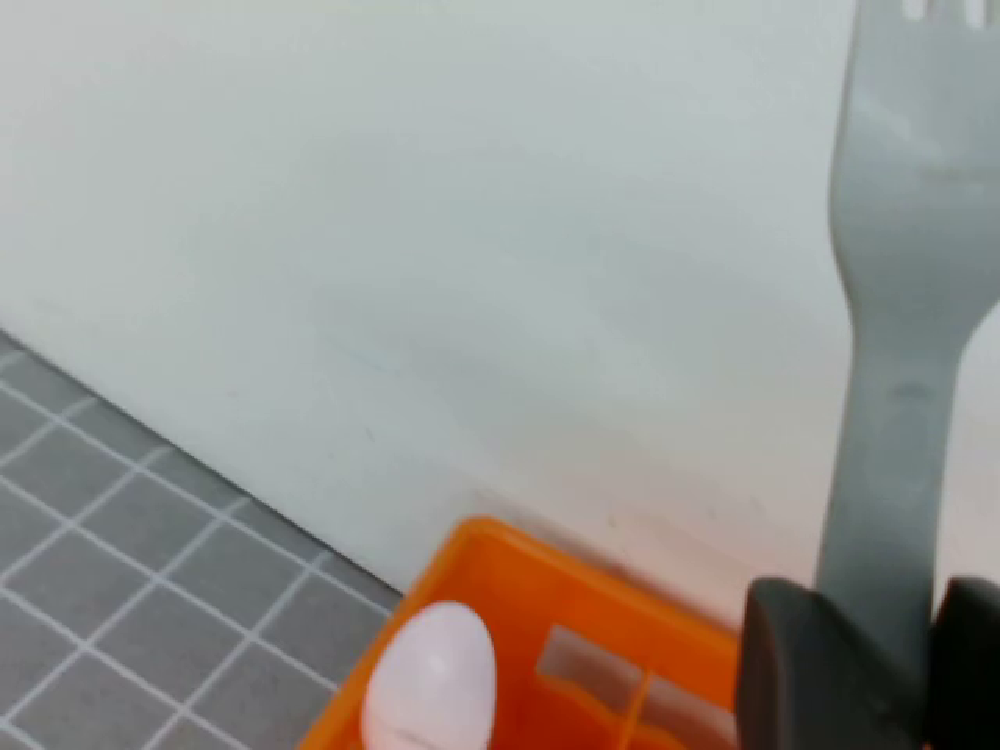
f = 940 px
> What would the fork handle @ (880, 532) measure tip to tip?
Tip to tip, the fork handle @ (880, 532) measures about 3.8 centimeters.
